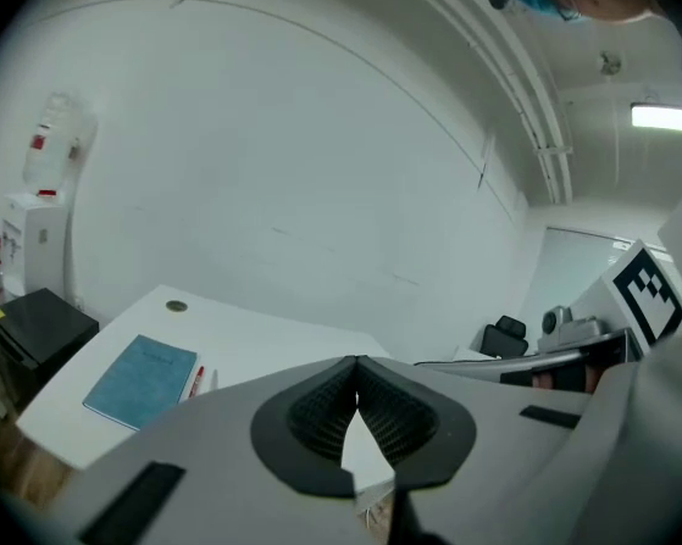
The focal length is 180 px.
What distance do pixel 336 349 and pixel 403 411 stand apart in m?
0.627

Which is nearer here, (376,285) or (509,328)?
(376,285)

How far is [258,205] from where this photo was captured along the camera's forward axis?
2.488ft

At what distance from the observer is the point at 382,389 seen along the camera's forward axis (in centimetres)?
7.5

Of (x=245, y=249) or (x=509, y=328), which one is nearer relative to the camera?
(x=245, y=249)

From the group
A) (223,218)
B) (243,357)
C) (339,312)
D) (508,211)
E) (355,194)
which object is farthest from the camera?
(508,211)

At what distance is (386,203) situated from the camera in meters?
0.963

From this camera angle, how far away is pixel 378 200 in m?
0.944

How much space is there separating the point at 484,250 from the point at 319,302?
156.0cm

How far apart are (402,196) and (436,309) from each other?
2.972 feet

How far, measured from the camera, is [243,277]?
2.666 feet

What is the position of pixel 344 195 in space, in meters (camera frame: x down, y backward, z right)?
(-0.385, -0.876, 0.015)

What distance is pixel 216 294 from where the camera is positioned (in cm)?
78.2

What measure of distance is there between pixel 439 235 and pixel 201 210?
54.50 inches

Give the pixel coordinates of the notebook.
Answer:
(142, 381)

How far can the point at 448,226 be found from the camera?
3.852 ft

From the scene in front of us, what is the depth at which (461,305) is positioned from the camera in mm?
1463

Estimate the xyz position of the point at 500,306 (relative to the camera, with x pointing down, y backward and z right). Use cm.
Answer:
(45.0, -182.2, 198.7)
